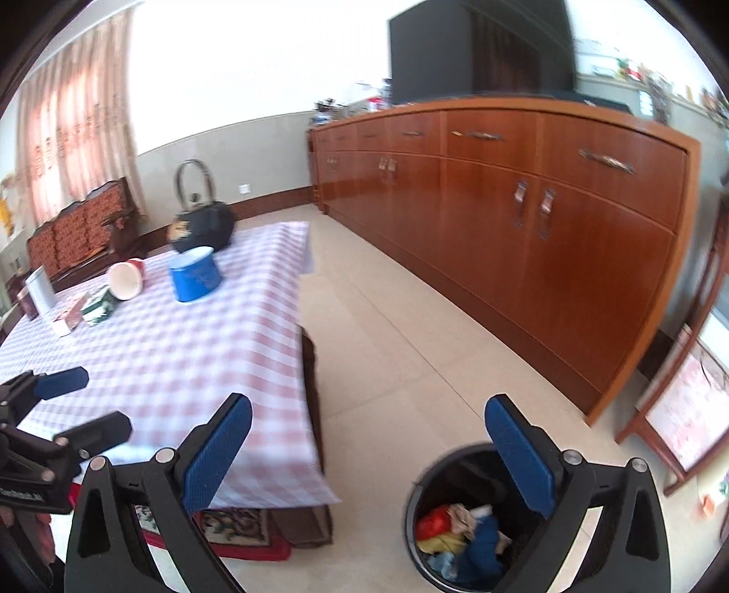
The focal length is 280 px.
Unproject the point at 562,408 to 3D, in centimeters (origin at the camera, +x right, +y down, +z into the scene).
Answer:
(56.5, 27.0, 63.5)

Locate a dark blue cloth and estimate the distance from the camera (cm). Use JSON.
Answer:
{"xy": [481, 543], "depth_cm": 32.3}

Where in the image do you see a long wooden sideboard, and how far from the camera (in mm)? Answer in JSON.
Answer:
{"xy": [547, 219], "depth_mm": 571}

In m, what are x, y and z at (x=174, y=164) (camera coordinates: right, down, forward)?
(-1.795, -1.392, 1.851)

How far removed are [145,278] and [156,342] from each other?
0.286 metres

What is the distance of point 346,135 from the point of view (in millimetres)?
1414

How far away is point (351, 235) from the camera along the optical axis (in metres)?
1.784

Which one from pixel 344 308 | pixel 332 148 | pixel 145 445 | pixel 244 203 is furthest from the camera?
pixel 244 203

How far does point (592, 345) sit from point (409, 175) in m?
0.914

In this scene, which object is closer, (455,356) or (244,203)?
(455,356)

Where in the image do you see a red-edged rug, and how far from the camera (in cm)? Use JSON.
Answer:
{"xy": [219, 534], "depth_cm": 34.7}

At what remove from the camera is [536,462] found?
0.063 meters

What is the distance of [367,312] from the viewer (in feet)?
3.510

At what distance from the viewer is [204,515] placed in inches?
14.65

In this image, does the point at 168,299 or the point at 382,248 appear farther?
the point at 382,248

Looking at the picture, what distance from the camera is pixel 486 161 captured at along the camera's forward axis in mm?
677

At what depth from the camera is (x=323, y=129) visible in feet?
5.561

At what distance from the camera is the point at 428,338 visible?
92.9cm

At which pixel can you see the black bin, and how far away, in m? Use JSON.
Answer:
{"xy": [465, 470], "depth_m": 0.380}

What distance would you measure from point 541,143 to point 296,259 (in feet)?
2.092

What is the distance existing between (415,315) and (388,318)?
10.3cm
